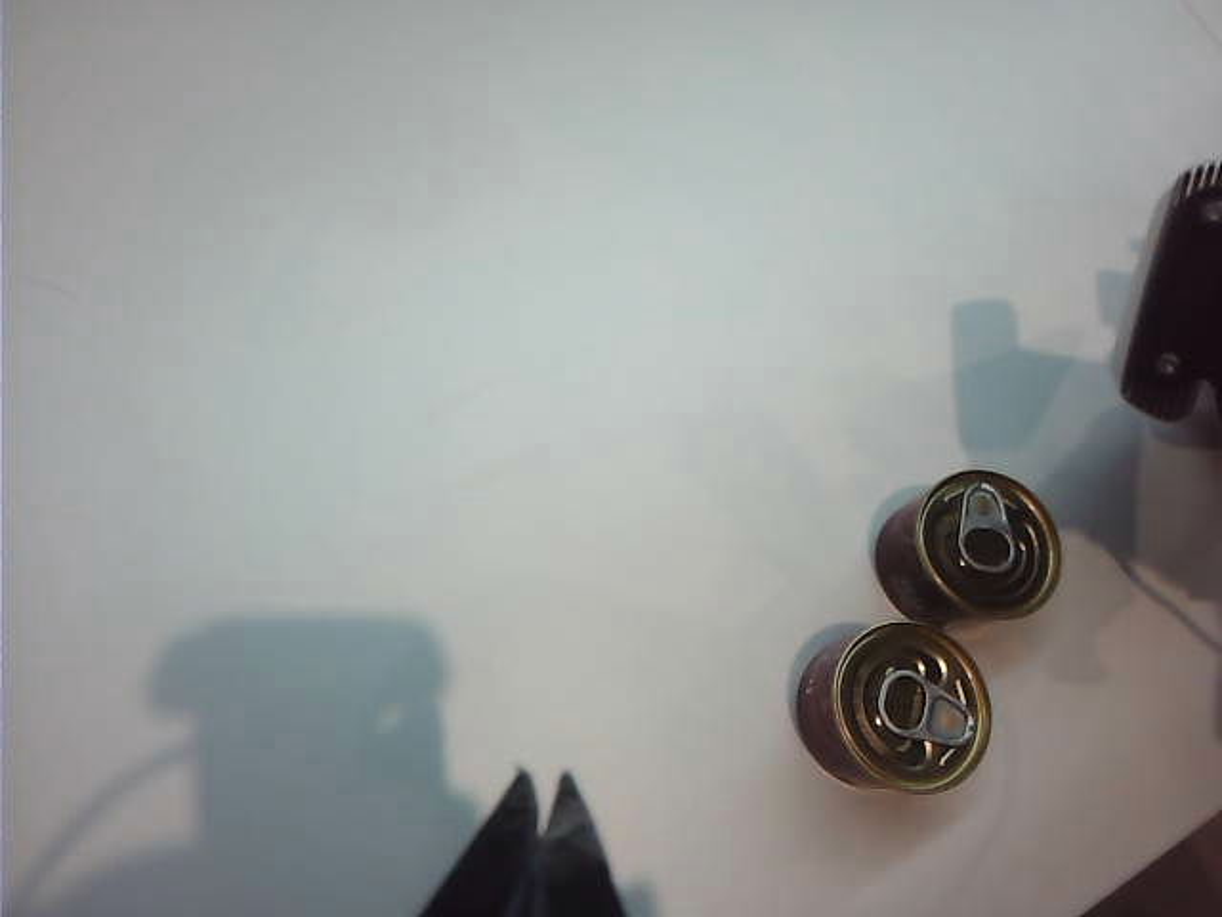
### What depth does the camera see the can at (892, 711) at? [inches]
11.0 inches

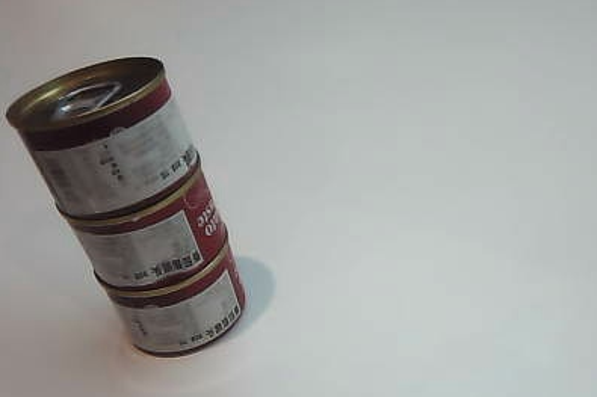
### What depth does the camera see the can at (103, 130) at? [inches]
8.6 inches

